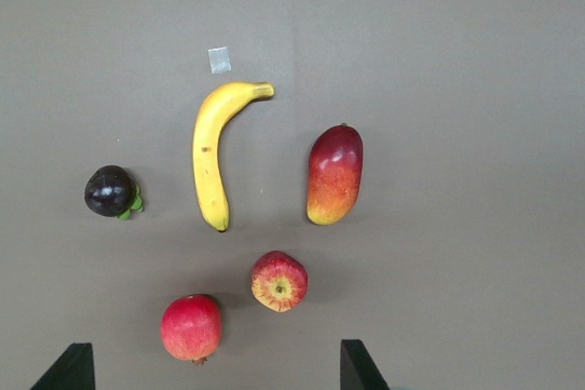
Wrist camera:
Compared with 10 centimetres, is the plain round red fruit located at (191, 322) wider? Yes or no? Answer: no
i want the plain round red fruit located at (191, 322) where the banana located at (229, 98) is. how far left/right, up/down and forward/back in camera terms? Round it. Answer: right 5 centimetres; up 27 centimetres; back 1 centimetre
